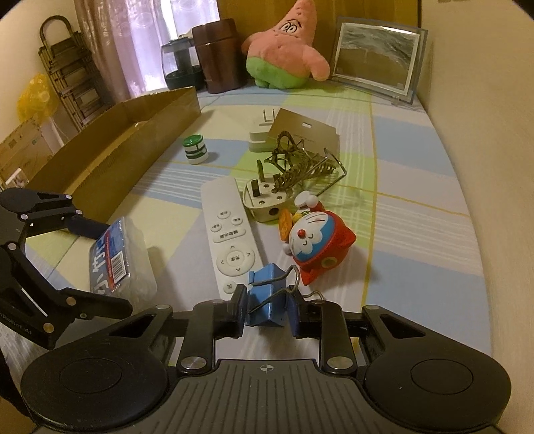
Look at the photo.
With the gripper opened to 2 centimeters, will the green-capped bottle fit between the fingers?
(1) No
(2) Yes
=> 1
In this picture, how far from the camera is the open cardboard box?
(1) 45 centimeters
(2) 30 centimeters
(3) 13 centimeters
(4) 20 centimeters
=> 2
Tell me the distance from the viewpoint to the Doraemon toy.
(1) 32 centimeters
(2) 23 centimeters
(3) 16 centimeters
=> 3
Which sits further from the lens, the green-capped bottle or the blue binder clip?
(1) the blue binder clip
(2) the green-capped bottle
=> 2
